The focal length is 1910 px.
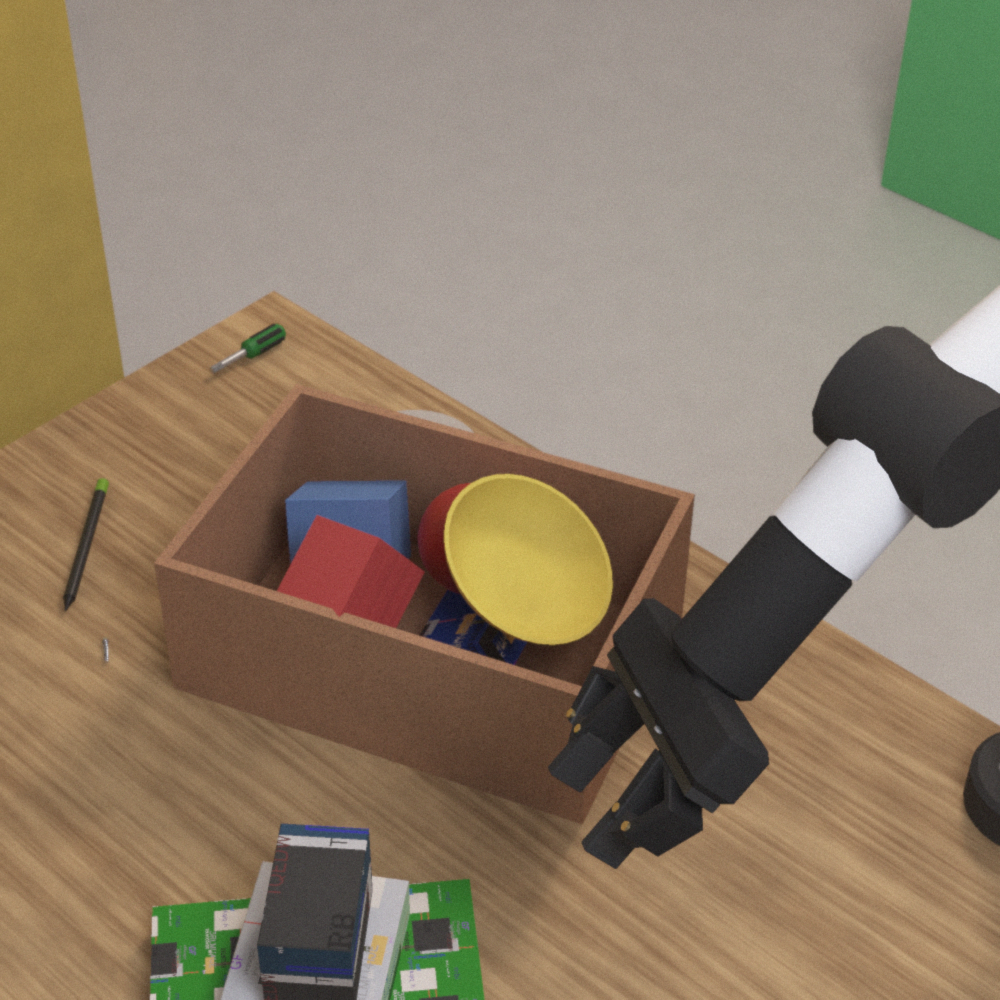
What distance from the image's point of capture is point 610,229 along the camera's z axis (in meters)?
2.875

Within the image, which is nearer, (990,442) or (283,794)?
(990,442)

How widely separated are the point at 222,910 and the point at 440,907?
131 mm

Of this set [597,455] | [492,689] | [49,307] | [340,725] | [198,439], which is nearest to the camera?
[492,689]

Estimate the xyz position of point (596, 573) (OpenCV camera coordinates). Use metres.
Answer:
(0.064, 0.049, 1.265)

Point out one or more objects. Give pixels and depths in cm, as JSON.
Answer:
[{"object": "cube", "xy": [351, 573], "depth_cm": 120.8}, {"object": "bowl", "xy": [527, 559], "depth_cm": 126.5}]

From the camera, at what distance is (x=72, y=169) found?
1.775 meters

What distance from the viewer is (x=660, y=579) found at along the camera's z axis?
49.33 inches

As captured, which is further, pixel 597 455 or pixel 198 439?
pixel 597 455

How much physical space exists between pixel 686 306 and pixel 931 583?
0.615 metres

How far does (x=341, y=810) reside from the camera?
1.236 m

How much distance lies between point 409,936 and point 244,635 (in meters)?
0.230

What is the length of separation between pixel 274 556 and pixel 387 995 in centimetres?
40.2

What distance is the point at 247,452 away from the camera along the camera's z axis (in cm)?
131.4

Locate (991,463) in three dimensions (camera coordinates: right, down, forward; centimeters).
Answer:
(21.4, -1.6, 83.5)

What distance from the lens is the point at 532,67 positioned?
10.596ft

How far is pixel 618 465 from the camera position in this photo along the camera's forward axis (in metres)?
2.477

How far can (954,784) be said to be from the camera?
4.122 ft
